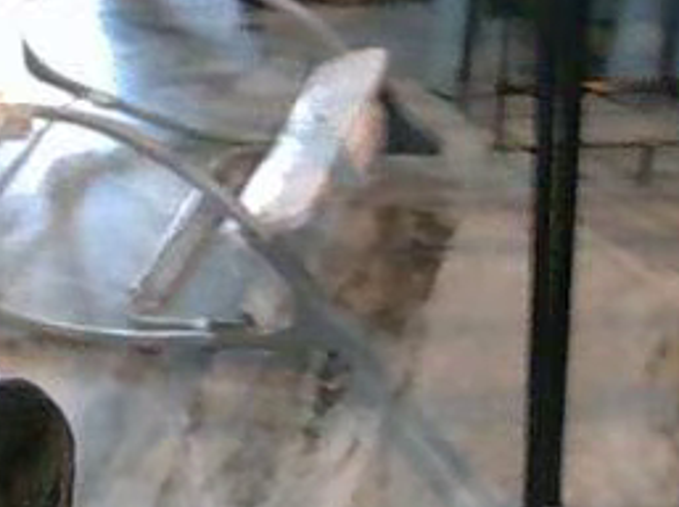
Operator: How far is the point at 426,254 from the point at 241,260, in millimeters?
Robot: approx 216mm
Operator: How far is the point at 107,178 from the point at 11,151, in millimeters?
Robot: approx 144mm
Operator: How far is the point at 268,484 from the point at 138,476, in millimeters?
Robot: approx 127mm
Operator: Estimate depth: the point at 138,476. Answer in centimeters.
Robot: 102.9cm or so.
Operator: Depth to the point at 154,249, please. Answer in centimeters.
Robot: Close to 129.2cm.
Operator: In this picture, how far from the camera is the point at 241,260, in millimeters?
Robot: 1248mm or so.
